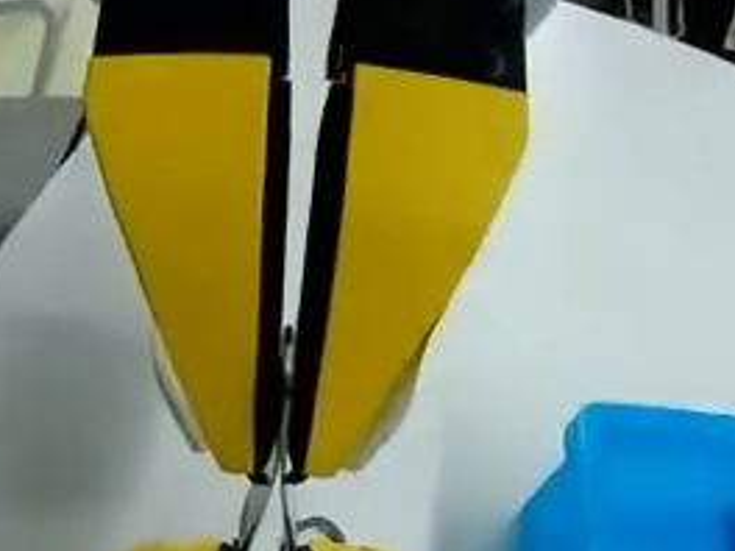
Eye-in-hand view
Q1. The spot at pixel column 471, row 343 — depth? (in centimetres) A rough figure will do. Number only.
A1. 23

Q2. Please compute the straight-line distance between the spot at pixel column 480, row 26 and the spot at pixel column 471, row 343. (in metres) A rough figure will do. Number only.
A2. 0.18

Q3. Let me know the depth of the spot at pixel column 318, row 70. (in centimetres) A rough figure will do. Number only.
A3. 37

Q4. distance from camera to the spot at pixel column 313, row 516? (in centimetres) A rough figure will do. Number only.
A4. 17

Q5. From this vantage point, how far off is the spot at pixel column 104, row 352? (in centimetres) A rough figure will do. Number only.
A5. 19

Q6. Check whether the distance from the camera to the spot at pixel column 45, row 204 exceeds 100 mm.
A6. Yes

